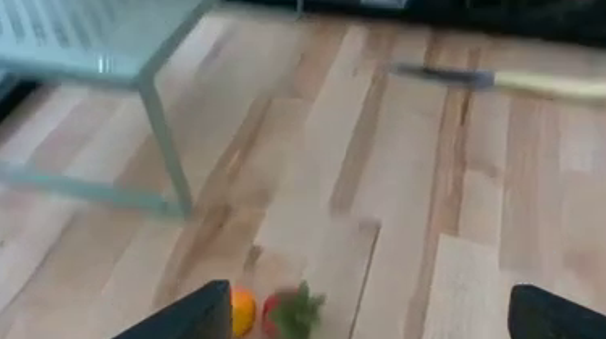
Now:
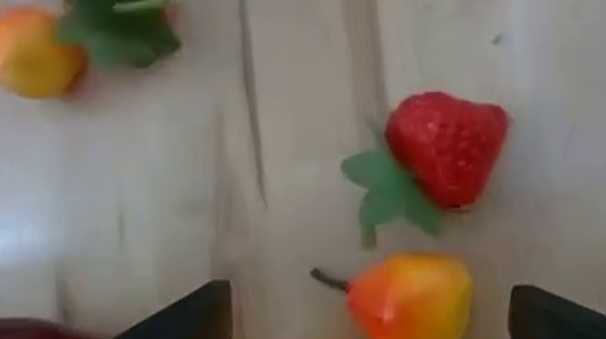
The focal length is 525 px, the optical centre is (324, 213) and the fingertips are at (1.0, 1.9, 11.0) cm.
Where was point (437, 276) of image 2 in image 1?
out of view
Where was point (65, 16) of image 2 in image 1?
[268, 306]
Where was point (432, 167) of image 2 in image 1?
out of view
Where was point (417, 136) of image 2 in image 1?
out of view
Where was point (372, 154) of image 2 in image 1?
out of view
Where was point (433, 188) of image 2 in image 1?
out of view
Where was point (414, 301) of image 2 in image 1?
out of view
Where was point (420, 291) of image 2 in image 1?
out of view
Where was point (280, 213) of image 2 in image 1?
out of view
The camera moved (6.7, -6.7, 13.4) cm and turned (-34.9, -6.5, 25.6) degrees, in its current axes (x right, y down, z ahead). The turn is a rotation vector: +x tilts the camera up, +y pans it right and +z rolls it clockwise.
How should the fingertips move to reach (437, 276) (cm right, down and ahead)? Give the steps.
In image 1: out of view, so can't triangulate
Depth ≈ 13.2 cm
Right of the camera = (x − centre x) × depth ÷ focal length = (437 − 324) × 13.2 ÷ 525 = 2.8 cm
Down from the camera = (y − centre y) × depth ÷ focal length = (276 − 213) × 13.2 ÷ 525 = 1.6 cm
Offset = (right, down, depth) − fingertips = (2.8, 1.6, 13.2) − (1.0, 1.9, 11.0) = (1.8, -0.3, 2.2) cm
Between the fingers? no
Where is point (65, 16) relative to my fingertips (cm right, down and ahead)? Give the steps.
In image 1: (268, 306)
Lens distortion: small
With the camera's turn undone = (268, 306) rotated by (34.9, 6.5, -25.6) degrees = (299, -15)
Parallax in x = 299 − 65 = 234 px
Pixels from centre = 299 − 324 = -25 px
Depth = (focal length × move right − pixels from centre × move ahead) ÷ parallax = (525 × 6.7 − (-25) × 13.4) ÷ 234 = (3517.5 − (-335)) ÷ 234 = 3852.5 ÷ 234 = 16.5 cm
Right of the camera = (x − centre x) × depth ÷ focal length = (65 − 324) × 16.5 ÷ 525 = -8.1 cm
Down from the camera = (y − centre y) × depth ÷ focal length = (16 − 213) × 16.5 ÷ 525 = -6.2 cm
Offset = (right, down, depth) − fingertips = (-8.1, -6.2, 16.5) − (1.0, 1.9, 11.0) = (-9.1, -8.1, 5.5) cm
Between the fingers? no
